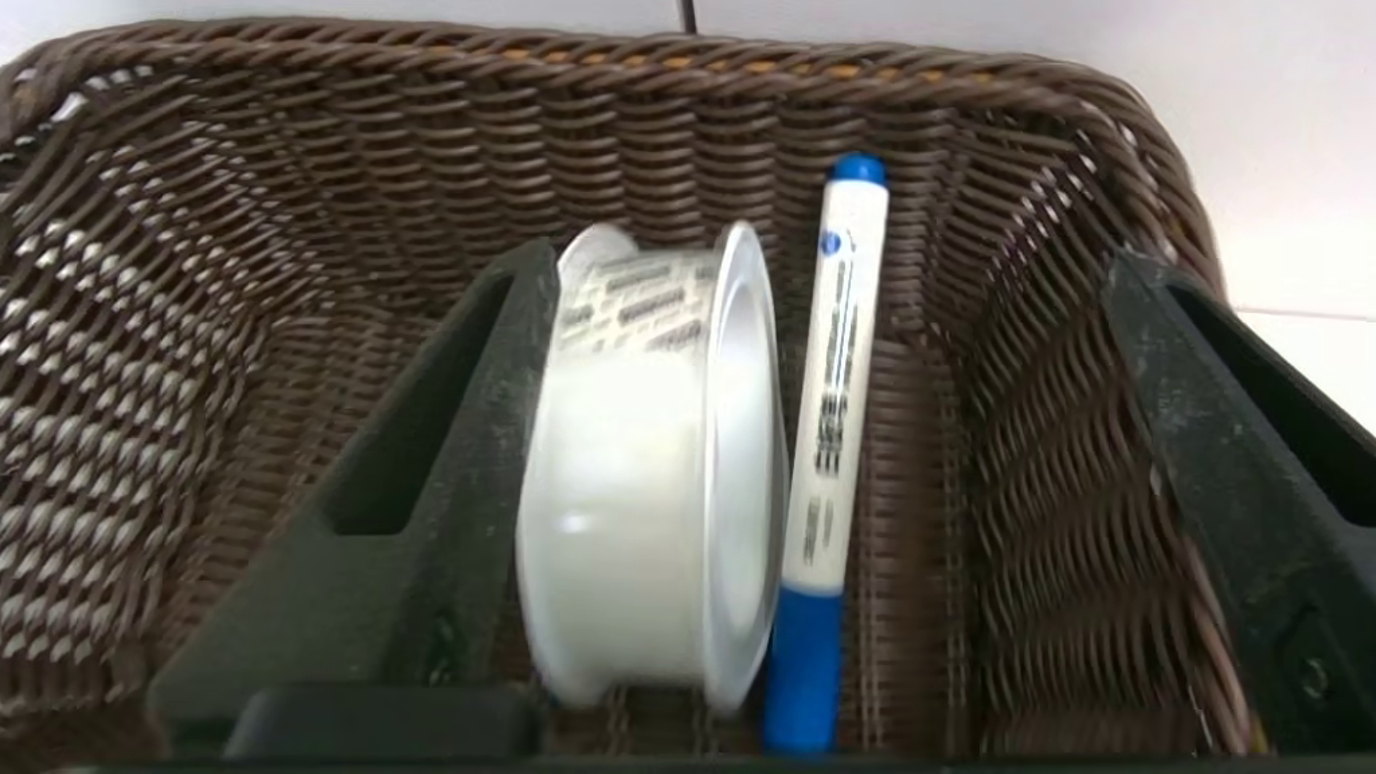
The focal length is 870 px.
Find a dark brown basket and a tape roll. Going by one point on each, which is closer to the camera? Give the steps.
Dark brown basket: pixel (242, 157), depth ≈ 25.5 cm
Tape roll: pixel (644, 479), depth ≈ 15.7 cm
Depths: 15.7 < 25.5
Closer to the camera: tape roll
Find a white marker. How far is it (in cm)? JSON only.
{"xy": [839, 386], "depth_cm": 21.6}
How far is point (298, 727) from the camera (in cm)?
6.1
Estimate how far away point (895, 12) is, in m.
0.210
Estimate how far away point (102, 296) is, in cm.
23.9
